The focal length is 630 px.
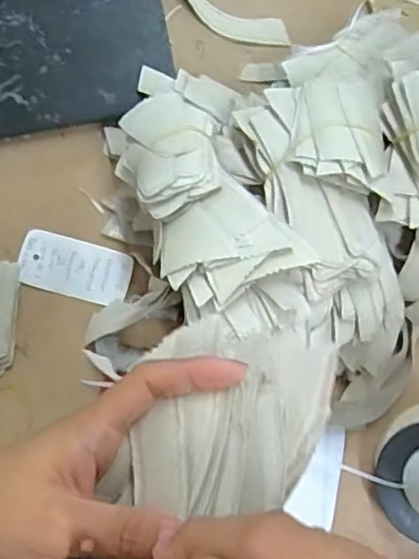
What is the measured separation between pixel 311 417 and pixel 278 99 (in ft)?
1.074

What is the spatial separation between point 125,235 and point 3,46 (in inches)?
8.67

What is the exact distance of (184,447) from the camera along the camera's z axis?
0.898ft

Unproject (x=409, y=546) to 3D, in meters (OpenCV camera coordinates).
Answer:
(0.165, 0.221, 0.538)

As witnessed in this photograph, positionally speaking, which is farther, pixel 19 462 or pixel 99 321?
pixel 99 321

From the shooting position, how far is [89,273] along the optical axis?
0.577 meters

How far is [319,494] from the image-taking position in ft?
1.817

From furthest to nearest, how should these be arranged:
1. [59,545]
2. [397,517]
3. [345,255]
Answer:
[397,517], [345,255], [59,545]

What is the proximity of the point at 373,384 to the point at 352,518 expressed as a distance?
115mm

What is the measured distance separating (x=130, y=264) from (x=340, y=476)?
26.2 centimetres

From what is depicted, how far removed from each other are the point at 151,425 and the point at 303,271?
23.7 centimetres

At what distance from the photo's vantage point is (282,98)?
0.523 metres

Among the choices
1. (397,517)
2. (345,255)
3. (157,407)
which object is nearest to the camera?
(157,407)

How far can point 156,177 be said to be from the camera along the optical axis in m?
0.472

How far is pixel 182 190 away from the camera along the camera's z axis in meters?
0.470

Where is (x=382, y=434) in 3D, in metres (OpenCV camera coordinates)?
(0.149, 0.134, 0.560)

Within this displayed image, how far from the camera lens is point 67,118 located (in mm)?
585

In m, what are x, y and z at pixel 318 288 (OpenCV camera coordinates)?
(0.083, 0.007, 0.487)

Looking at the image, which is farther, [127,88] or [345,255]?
[127,88]

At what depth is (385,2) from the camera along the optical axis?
63.9cm

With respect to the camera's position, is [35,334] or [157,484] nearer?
[157,484]

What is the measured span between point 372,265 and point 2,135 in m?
0.354

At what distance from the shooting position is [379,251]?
515 mm
